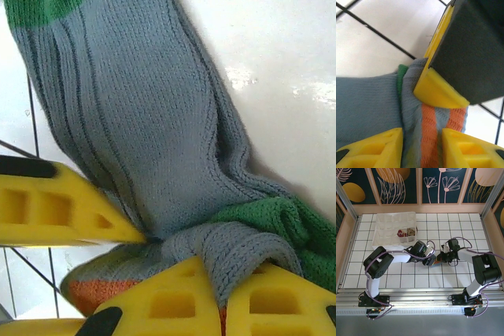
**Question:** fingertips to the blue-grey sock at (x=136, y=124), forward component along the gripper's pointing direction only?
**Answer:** 42 millimeters

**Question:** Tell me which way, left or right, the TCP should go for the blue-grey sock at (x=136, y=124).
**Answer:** left

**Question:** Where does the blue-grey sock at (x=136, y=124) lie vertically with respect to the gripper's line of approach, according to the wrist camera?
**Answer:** 32 millimeters up

